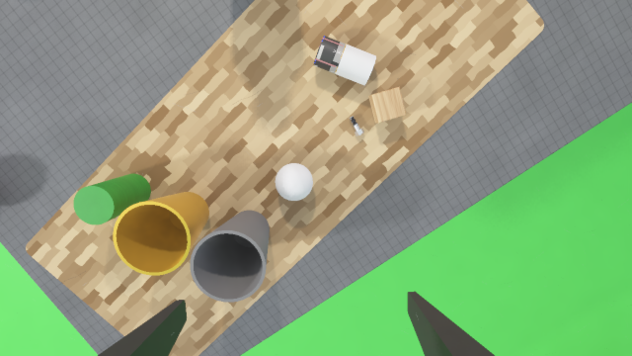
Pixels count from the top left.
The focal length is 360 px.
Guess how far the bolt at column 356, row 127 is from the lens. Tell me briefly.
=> The depth of the bolt at column 356, row 127 is 41.3 cm.
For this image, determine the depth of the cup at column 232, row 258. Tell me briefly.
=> The z-distance from the camera to the cup at column 232, row 258 is 40.1 cm.
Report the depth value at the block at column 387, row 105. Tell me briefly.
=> The z-distance from the camera to the block at column 387, row 105 is 39.2 cm.
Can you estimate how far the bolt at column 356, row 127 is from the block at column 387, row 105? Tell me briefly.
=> The block at column 387, row 105 and the bolt at column 356, row 127 are 4.3 cm apart.
